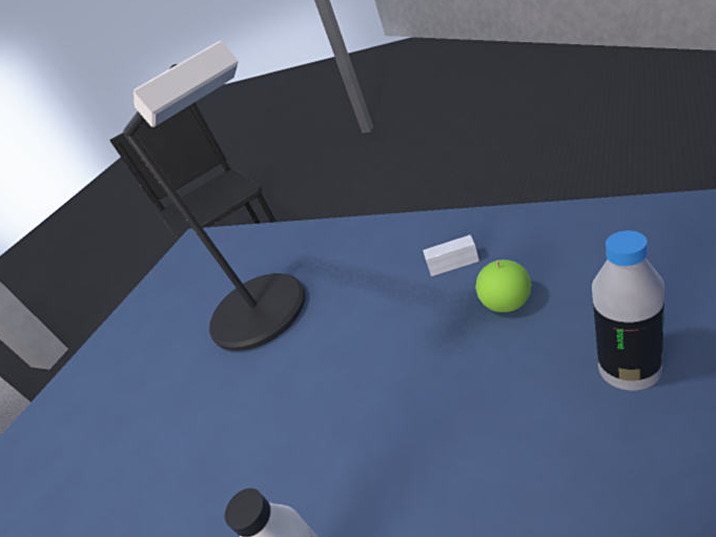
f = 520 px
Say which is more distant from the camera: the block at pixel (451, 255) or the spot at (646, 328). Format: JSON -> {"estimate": "block at pixel (451, 255)"}
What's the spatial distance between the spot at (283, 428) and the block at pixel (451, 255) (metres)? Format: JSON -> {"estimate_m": 0.316}
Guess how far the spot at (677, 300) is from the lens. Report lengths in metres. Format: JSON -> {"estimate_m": 0.561}
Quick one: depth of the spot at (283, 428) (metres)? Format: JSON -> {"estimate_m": 0.609}
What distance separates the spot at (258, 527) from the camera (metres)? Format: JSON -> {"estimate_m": 0.357}
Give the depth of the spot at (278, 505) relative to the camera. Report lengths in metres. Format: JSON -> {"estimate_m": 0.389}
